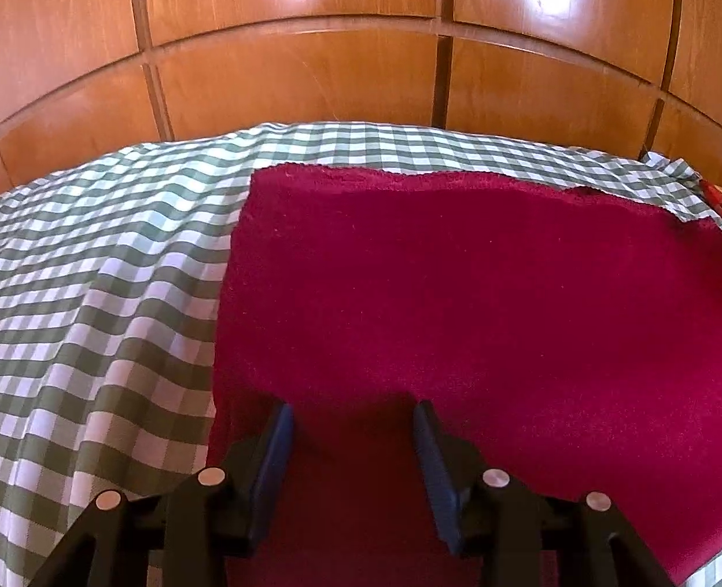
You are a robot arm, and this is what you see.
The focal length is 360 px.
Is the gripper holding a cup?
No, there is no cup in the gripper.
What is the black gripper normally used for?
grasping and moving objects
Could you estimate how much farther the surface at <588, 110> is from the camera than the green-and-white checked bedcover at <61, 314>? Tell me briefly.
My estimate is 23.1cm.
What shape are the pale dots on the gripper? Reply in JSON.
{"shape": "round"}
How far does the dark red towel-like cloth at <496, 296> lie from the point of view of this shot? Answer in a sentence.
The camera is 15.9cm from the dark red towel-like cloth at <496, 296>.
Answer this for the image: the spot at <292, 53> closer to the camera than the surface at <486, 259>? Return a boolean.
False
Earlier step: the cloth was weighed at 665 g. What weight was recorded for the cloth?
The cloth's recorded weight was 665 g.
